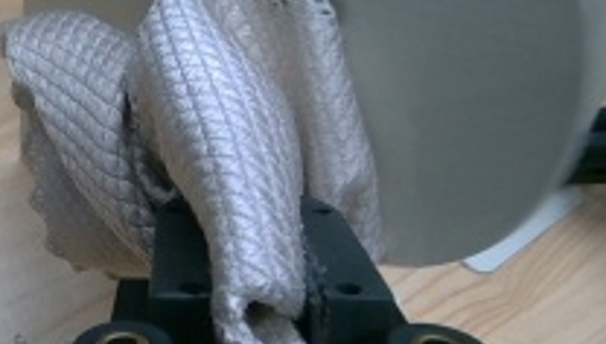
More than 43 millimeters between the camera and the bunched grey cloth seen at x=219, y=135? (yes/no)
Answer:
Yes.
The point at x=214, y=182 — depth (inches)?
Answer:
3.4 inches.
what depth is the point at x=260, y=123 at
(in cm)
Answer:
9.5 centimeters.
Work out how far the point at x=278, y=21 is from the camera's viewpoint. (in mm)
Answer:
116 millimeters.
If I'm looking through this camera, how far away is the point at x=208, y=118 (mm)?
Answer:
90 millimeters.
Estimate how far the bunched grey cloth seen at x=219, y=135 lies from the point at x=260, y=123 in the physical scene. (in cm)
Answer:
0.8 centimeters.
